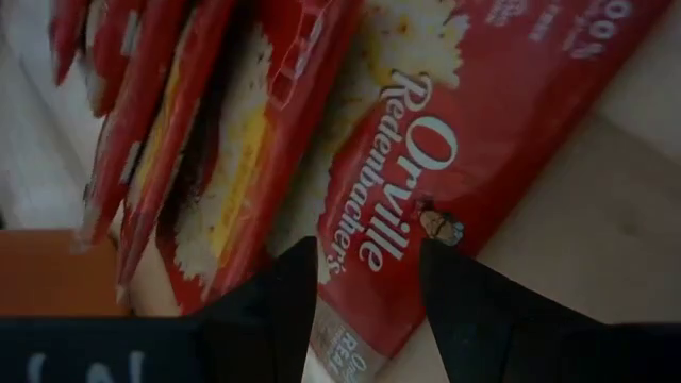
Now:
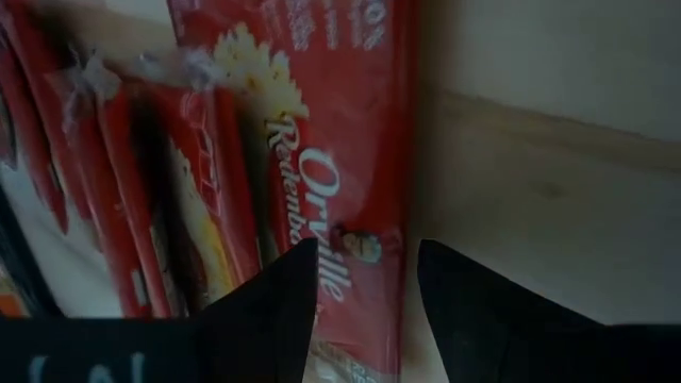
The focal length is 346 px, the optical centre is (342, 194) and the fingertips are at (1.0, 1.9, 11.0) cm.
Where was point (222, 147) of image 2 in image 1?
[329, 45]
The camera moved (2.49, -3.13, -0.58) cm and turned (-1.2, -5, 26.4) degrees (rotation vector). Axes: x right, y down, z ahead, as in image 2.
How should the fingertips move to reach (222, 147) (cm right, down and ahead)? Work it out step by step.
Same point in image 1: (329, 45)
Lens distortion: small
With the camera's turn undone = (329, 45) rotated by (1.2, 5, -26.4) degrees = (292, 52)
Parallax in y = 52 - 147 = -95 px
Pixels from centre = 52 - 194 = -142 px
Depth = (focal length * move down - pixels from centre * move ahead) / parallax = (346 * (-3.13) - (-142) * (-0.58)) / (-95) = (-1082.98 - 82.36) / (-95) = -1165.34 / (-95) = 12.3 cm
Right of the camera = (x - centre x) * depth / focal length = (222 - 342) * 12.3 / 346 = -4.3 cm
Down from the camera = (y - centre y) * depth / focal length = (147 - 194) * 12.3 / 346 = -1.7 cm
Offset = (right, down, depth) - fingertips = (-4.3, -1.7, 12.3) - (1.0, 1.9, 11.0) = (-5.3, -3.6, 1.3) cm
Between the fingers? no
